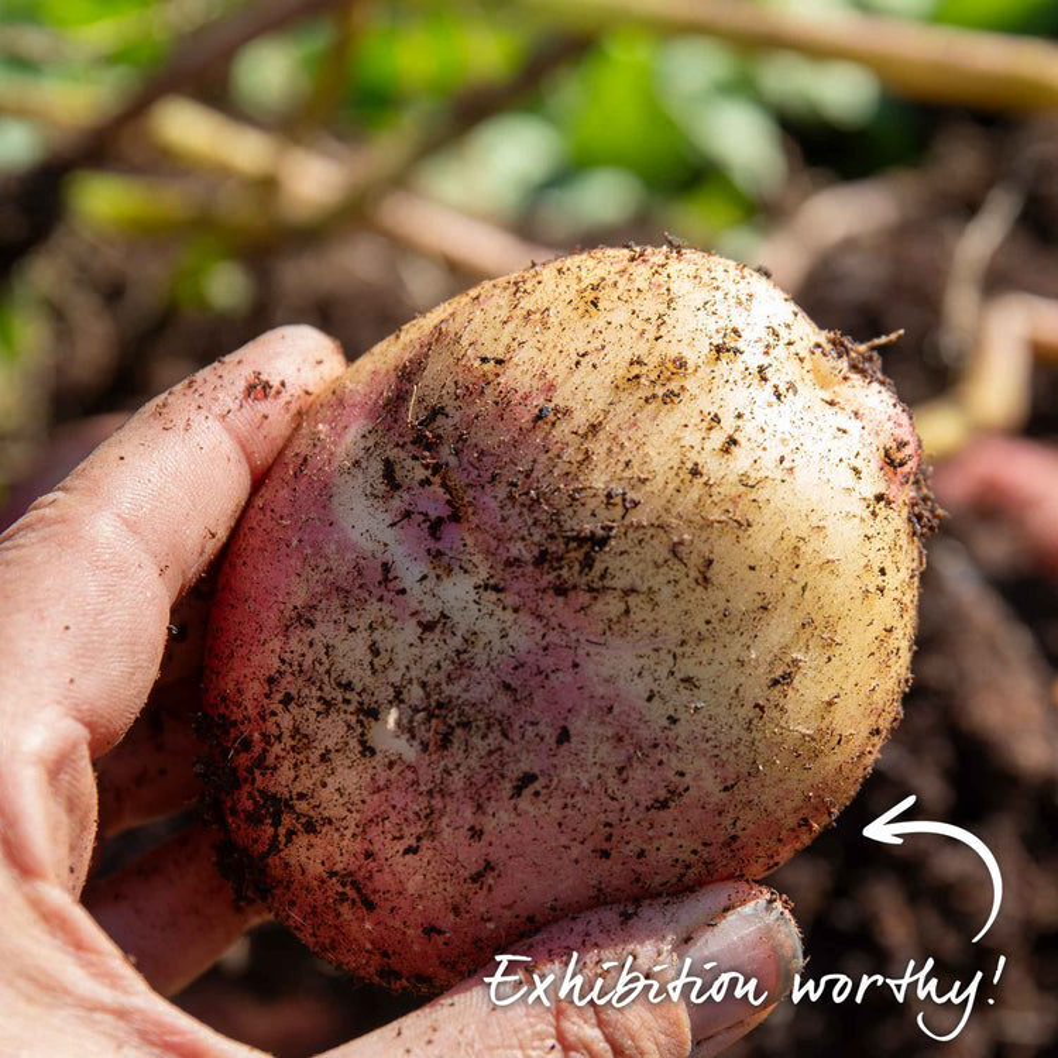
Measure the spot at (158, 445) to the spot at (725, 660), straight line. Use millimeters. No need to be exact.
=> 83 millimeters.
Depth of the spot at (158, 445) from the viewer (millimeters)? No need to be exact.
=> 249 millimeters.
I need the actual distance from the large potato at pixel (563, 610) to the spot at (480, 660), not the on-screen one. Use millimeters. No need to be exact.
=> 13 millimeters.
